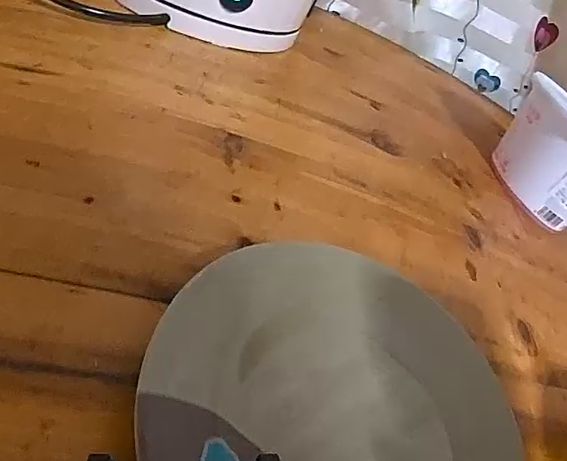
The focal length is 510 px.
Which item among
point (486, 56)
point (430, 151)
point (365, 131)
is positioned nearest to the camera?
point (365, 131)

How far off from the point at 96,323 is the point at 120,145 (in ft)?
0.287

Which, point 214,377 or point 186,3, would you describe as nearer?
point 214,377

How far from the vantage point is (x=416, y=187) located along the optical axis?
0.997ft

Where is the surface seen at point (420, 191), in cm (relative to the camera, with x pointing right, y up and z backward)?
(8.3, 2.6, -30.3)

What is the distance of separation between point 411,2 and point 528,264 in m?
0.325

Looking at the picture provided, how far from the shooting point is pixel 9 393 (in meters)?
0.118

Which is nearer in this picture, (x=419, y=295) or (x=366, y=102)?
(x=419, y=295)

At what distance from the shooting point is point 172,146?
219 millimetres

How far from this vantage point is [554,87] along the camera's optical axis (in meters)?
0.372

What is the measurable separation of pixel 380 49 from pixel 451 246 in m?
0.264

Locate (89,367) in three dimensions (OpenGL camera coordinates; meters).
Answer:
(-0.055, -0.038, -0.135)

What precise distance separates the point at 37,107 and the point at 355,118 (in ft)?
0.645

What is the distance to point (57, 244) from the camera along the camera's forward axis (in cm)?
15.7

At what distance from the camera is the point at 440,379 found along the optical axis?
177mm

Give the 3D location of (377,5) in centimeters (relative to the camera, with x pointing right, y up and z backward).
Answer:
(10.4, 23.3, -48.6)

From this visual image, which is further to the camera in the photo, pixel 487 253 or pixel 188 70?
pixel 487 253

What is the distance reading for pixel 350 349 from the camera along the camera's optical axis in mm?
171

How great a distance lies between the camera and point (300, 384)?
154 millimetres

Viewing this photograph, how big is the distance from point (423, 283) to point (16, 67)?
0.218m

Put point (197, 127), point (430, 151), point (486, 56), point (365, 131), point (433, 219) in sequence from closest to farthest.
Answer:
point (197, 127), point (433, 219), point (365, 131), point (430, 151), point (486, 56)

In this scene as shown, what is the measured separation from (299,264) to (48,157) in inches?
4.05

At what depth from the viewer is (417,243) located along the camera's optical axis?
10.31 inches
